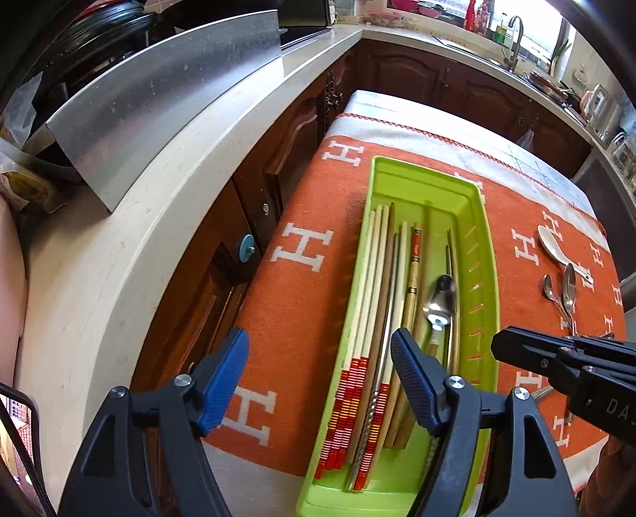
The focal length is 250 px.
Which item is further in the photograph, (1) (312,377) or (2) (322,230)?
(2) (322,230)

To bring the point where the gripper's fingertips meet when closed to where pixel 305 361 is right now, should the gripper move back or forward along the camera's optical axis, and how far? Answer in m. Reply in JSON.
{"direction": "forward", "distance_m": 0.048}

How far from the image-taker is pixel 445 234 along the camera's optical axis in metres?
0.229

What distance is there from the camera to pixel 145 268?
120mm

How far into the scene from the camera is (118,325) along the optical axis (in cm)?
10.1

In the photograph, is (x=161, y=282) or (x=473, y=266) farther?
(x=473, y=266)

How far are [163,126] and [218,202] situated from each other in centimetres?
9.3

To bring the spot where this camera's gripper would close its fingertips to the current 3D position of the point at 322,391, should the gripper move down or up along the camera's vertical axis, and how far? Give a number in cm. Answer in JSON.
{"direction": "down", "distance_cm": 5.5}

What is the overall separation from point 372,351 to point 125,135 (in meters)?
0.246

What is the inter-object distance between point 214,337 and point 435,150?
0.395m

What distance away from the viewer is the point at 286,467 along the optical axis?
139 mm

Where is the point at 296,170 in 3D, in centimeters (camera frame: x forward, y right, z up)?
(41.7, -3.6, 18.1)

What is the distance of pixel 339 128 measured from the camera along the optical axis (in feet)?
1.028

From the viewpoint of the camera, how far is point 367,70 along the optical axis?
664mm

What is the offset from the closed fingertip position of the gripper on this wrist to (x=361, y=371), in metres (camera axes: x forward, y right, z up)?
(0.038, 0.033, -0.040)

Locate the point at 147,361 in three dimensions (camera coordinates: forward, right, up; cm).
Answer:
(15.4, -13.7, -7.4)

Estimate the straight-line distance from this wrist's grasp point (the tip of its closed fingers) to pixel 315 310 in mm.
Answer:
66

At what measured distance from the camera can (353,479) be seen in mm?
131

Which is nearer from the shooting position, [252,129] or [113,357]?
[113,357]

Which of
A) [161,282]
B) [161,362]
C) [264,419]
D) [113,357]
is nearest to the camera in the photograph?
[113,357]

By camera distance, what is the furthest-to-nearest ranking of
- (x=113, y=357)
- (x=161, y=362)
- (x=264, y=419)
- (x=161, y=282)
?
1. (x=161, y=362)
2. (x=264, y=419)
3. (x=161, y=282)
4. (x=113, y=357)

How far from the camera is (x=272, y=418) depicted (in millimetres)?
158

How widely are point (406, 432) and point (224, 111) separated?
312mm

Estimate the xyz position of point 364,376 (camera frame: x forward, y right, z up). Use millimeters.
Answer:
(167, 35, -78)

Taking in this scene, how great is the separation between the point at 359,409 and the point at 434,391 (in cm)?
10.6

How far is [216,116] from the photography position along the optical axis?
17.5cm

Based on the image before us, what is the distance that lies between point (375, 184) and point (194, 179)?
177 mm
